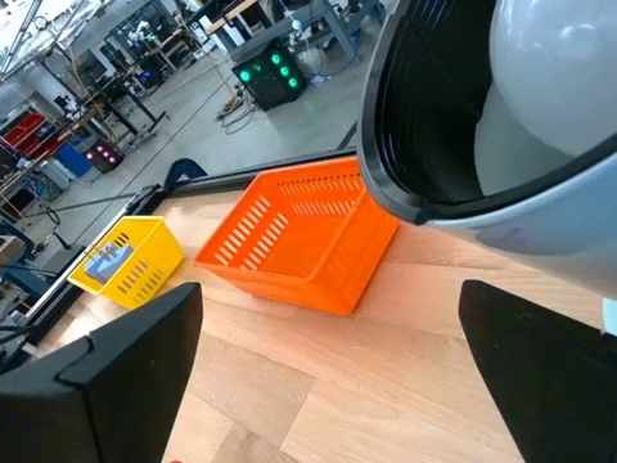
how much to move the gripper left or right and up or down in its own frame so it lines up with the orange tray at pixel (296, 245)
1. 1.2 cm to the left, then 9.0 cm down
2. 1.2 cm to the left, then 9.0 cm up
1.
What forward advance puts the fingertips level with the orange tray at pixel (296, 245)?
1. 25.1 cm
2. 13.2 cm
1.
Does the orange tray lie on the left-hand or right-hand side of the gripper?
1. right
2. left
2.
